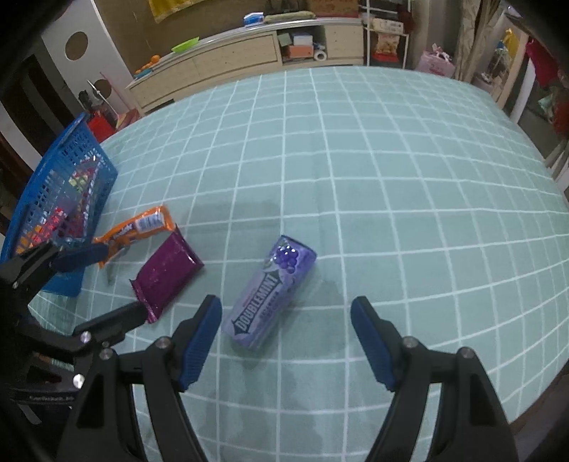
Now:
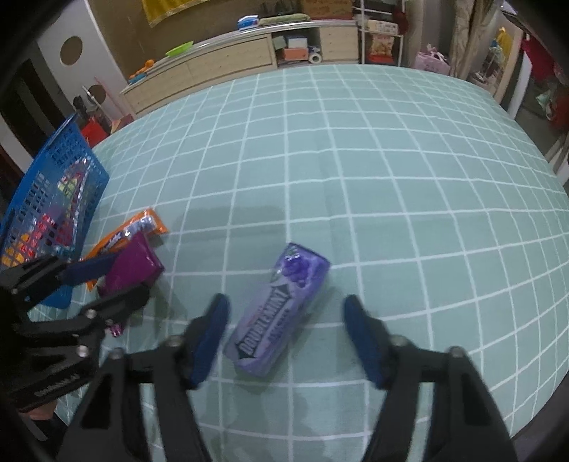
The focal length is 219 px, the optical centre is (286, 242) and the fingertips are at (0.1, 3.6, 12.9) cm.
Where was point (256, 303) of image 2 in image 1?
[250, 287]
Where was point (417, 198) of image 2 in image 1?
[402, 197]
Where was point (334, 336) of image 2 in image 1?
[319, 318]
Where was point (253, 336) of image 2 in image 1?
[247, 314]
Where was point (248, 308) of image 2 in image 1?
[244, 291]
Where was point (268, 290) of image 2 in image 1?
[261, 275]
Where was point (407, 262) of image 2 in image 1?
[388, 255]
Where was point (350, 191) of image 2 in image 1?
[339, 190]
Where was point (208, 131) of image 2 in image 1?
[212, 131]
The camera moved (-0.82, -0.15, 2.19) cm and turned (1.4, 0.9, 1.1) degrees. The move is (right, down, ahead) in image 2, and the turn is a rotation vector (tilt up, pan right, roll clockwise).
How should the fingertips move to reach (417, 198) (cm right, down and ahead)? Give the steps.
Match in image 1: (402, 197)
Lens distortion: too large to triangulate
Depth ≈ 16.2 cm
Right of the camera ≈ 11.4 cm
Down from the camera ≈ -3.8 cm
From the fingertips = (right, down, depth) - fingertips = (11.4, -3.8, 16.2) - (0.1, 3.6, 12.9) = (11.3, -7.4, 3.3) cm
Between the fingers? no
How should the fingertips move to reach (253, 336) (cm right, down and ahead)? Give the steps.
Match in image 1: (247, 314)
Lens distortion: too large to triangulate
Depth ≈ 11.3 cm
Right of the camera ≈ -1.8 cm
Down from the camera ≈ 5.2 cm
From the fingertips = (right, down, depth) - fingertips = (-1.8, 5.2, 11.3) - (0.1, 3.6, 12.9) = (-1.9, 1.6, -1.6) cm
Between the fingers? maybe
